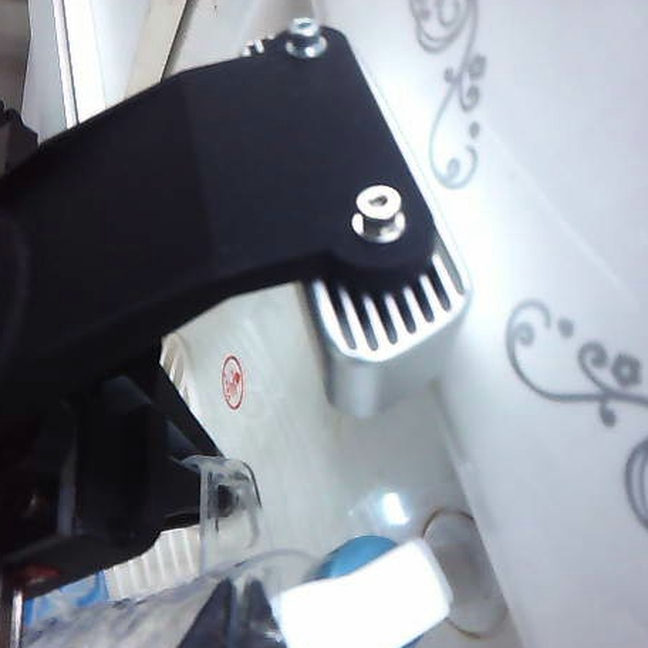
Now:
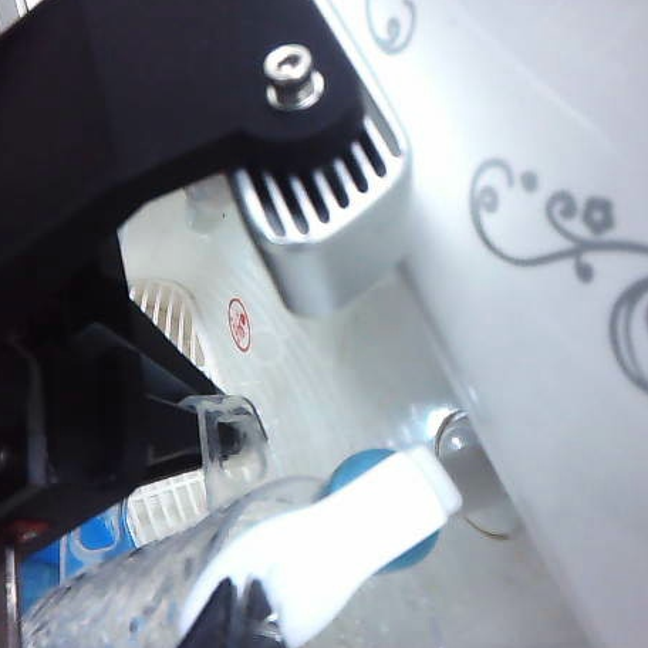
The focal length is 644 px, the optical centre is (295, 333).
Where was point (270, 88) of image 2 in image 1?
[357, 218]
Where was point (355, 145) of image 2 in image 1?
[424, 277]
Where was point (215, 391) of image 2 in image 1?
[215, 452]
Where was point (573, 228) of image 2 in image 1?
[601, 376]
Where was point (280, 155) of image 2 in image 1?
[360, 276]
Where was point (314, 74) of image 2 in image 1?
[398, 215]
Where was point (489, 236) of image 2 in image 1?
[522, 367]
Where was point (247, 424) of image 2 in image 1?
[244, 488]
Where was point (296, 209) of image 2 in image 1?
[367, 327]
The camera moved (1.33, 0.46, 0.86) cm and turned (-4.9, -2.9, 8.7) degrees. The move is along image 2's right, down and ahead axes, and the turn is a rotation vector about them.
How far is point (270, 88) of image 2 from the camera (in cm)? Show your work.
Match in image 1: (357, 218)
Lens distortion: small
With the camera's turn undone = (357, 218) rotated by (4.9, 2.9, -8.7) degrees = (369, 149)
Disparity in x = 369 - 270 = 99 px
Pixels from centre = 369 - 295 = 74 px
Depth = (focal length · move right - pixels from centre · move ahead) / disparity = (644 · 1.33 - 74 · 0.86) / 99 = (856.52 - 63.64) / 99 = 792.88 / 99 = 8.0 cm
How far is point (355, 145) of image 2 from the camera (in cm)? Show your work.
Match in image 1: (424, 277)
Lens distortion: small
With the camera's turn undone = (424, 277) rotated by (4.9, 2.9, -8.7) degrees = (446, 198)
Disparity in x = 446 - 355 = 91 px
Pixels from centre = 446 - 295 = 151 px
Depth = (focal length · move right - pixels from centre · move ahead) / disparity = (644 · 1.33 - 151 · 0.86) / 91 = (856.52 - 129.86) / 91 = 726.66 / 91 = 8.0 cm
